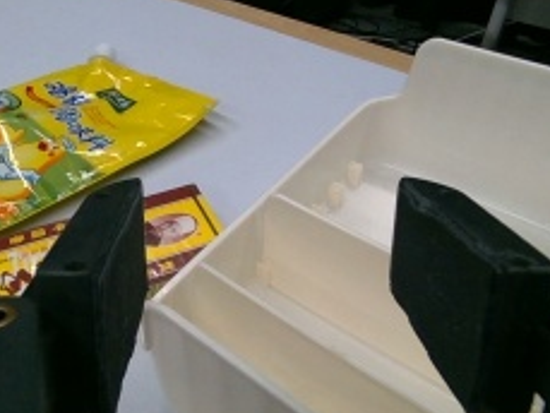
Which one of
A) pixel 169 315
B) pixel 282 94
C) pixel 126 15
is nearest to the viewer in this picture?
pixel 169 315

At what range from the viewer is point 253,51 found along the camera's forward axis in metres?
0.472

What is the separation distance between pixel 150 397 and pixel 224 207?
0.412 feet

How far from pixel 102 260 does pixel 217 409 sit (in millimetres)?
119

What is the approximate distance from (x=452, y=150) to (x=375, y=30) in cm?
190.7

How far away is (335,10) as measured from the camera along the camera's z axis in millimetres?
2091

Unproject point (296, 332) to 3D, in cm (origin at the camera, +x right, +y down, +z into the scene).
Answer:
(0.7, 4.4, 18.8)

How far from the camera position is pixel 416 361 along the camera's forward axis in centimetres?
23.7

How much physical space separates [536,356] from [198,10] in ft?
1.720

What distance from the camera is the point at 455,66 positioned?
29.8cm

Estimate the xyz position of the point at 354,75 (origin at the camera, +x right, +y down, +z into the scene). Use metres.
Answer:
(0.067, -0.112, 0.450)

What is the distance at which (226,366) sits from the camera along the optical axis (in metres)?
0.146

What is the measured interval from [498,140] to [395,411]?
0.611 feet

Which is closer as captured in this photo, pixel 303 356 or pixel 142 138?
pixel 303 356

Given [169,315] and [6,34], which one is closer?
[169,315]

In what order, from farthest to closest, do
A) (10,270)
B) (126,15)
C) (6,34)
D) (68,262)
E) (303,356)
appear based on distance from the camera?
(126,15) → (6,34) → (10,270) → (303,356) → (68,262)

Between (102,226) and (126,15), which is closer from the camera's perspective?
(102,226)

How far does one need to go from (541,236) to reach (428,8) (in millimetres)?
2065

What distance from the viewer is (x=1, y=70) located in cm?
42.3

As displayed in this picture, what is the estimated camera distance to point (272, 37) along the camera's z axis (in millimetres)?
496

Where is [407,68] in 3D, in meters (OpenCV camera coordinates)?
(0.119, -0.126, 0.484)

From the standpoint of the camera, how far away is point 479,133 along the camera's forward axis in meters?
0.308

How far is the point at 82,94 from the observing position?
15.10 inches
